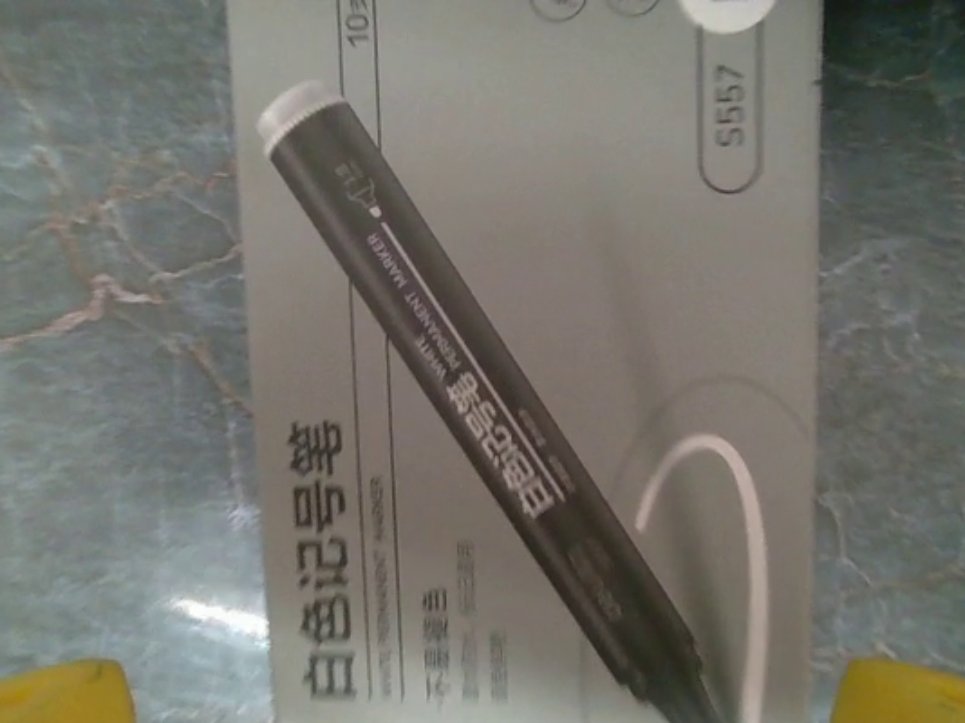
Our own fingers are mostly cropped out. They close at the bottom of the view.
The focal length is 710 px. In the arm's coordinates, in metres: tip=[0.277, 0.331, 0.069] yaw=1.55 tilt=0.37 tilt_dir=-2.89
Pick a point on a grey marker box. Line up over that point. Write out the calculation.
Grey marker box: pixel (526, 362)
Going straight down, the gripper lands at: (492, 646)
Offset right in the picture ≈ 0.005 m
Offset up in the picture ≈ 0.043 m
Picture right, in the arm's axes = (cos(yaw), sin(yaw)) = (cos(1.55), sin(1.55)) = (0.021, 1.000)
Picture up, in the arm's axes = (-sin(yaw), cos(yaw)) = (-1.000, 0.021)
Move = offset right * picture right + offset up * picture up = 0.005 * (0.021, 1.000) + 0.043 * (-1.000, 0.021) = (-0.043, 0.006) m
Target = tip + move = (0.277, 0.331) + (-0.043, 0.006) = (0.234, 0.337) m
Length of the move = sqrt((-0.043)^2 + 0.006^2) = 0.043 m
Already lined up (within 0.02 m)? 0.043 >= 0.02, so no
